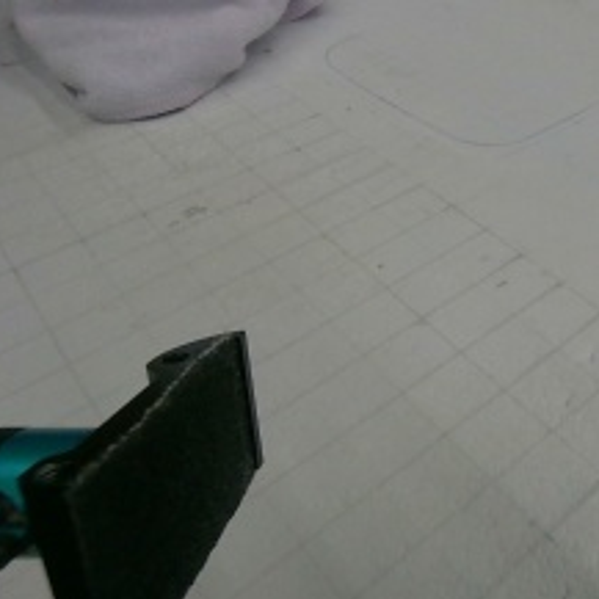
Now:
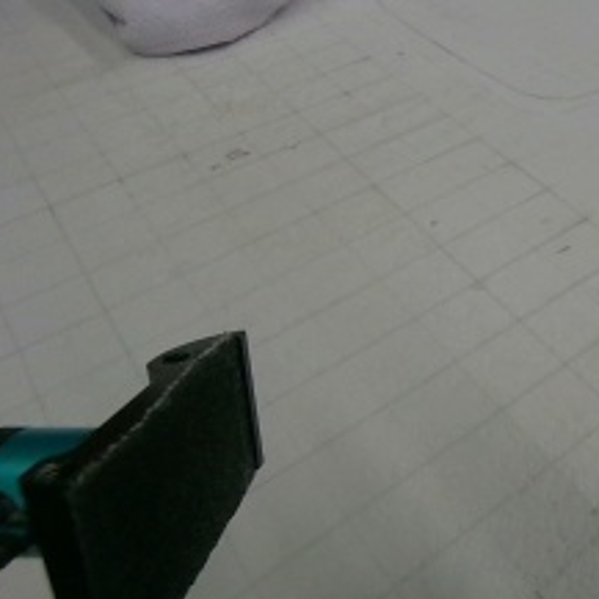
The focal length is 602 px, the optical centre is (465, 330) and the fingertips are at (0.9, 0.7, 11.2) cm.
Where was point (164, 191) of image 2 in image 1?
[124, 249]
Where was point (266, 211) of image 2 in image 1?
[222, 262]
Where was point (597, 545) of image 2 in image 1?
[534, 553]
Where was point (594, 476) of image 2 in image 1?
[531, 490]
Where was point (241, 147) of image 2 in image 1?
[198, 203]
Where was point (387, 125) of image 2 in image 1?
[336, 177]
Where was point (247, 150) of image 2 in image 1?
[204, 206]
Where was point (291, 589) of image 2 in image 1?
out of view
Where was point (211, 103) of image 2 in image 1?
[168, 163]
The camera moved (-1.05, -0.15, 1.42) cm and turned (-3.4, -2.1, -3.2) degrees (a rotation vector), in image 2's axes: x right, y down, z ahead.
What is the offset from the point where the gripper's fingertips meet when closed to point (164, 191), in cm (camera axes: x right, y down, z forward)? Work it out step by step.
In image 1: (124, 249)
Lens distortion: small
Corrected for the turn = (124, 249) rotated by (3.4, 2.1, 3.2) degrees = (155, 196)
Disparity in x = 155 − 164 = -9 px, too small to triangulate
Estimated depth ≈ 20.8 cm
Right of the camera = (x − centre x) × depth / focal length = (164 − 465) × 20.8 / 602 = -10.4 cm
Down from the camera = (y − centre y) × depth / focal length = (191 − 330) × 20.8 / 602 = -4.8 cm
Offset = (right, down, depth) − fingertips = (-10.4, -4.8, 20.8) − (0.9, 0.7, 11.2) = (-11.3, -5.5, 9.6) cm
Between the fingers? no
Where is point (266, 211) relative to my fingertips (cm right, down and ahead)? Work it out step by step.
In image 1: (222, 262)
Lens distortion: small
Corrected for the turn = (222, 262) rotated by (3.4, 2.1, 3.2) degrees = (250, 214)
Disparity in x = 250 − 266 = -16 px
Pixels from centre = 250 − 465 = -215 px
Depth = (focal length × move right − pixels from centre × move ahead) / disparity = (602 × (-1.05) − (-215) × 1.42) / (-16) = (-632.1 − (-305.3)) / (-16) = -326.8 / (-16) = 20.4 cm
Right of the camera = (x − centre x) × depth / focal length = (266 − 465) × 20.4 / 602 = -6.7 cm
Down from the camera = (y − centre y) × depth / focal length = (211 − 330) × 20.4 / 602 = -4.0 cm
Offset = (right, down, depth) − fingertips = (-6.7, -4.0, 20.4) − (0.9, 0.7, 11.2) = (-7.6, -4.7, 9.2) cm
Between the fingers? no
